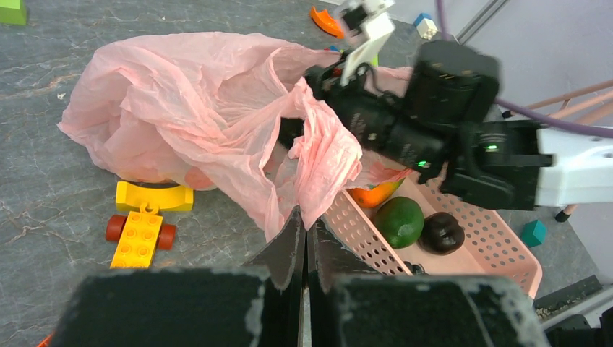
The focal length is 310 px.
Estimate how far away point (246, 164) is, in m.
0.20
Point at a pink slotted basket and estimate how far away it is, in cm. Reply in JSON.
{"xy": [494, 253], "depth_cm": 48.2}
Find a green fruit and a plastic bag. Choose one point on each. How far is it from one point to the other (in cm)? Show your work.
Green fruit: at (399, 217), depth ≈ 41.4 cm
Plastic bag: at (183, 97), depth ≈ 21.9 cm
Offset across the image ≈ 23.3 cm
Depth offset = 41.4 - 21.9 = 19.5 cm
Straight-line distance = √(offset across the image² + depth offset²) = √(23.3² + 19.5²) = 30.4 cm
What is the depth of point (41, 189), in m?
0.31
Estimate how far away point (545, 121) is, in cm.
27.9
